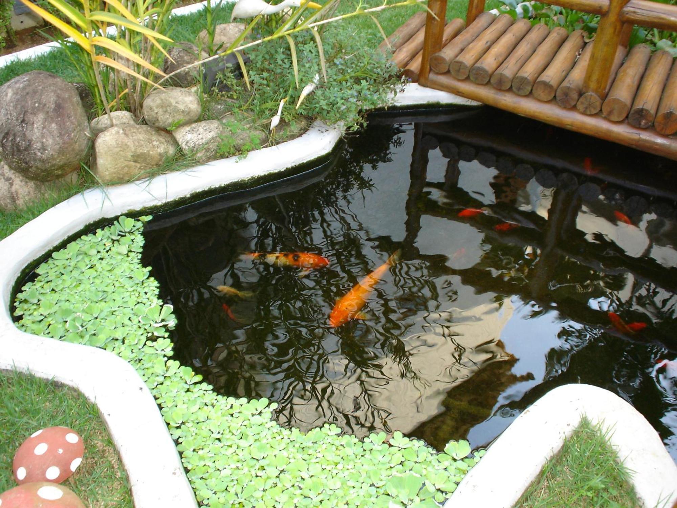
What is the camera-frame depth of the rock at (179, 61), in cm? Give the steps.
Opposite edges: (182, 42), (182, 87)
Physical span across the view ≈ 36.4 cm
Span in the image = 87 - 42 = 45 px
Focal length ≈ 550 px
Depth = focal length * physical span / span in the image = 550 * 36.4 / 45 = 444.9 cm
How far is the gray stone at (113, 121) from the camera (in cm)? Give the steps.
Opposite edges: (90, 128), (133, 115)
Physical span across the view ≈ 32.8 cm
Span in the image = sqrt((133 - 90)^2 + (128 - 115)^2) = 45 px
Depth = focal length * physical span / span in the image = 550 * 32.8 / 45 = 400.9 cm
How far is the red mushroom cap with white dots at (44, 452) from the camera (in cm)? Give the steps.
Opposite edges: (14, 456), (83, 456)
Physical span across the view ≈ 26.8 cm
Span in the image = 83 - 14 = 69 px
Depth = focal length * physical span / span in the image = 550 * 26.8 / 69 = 213.6 cm
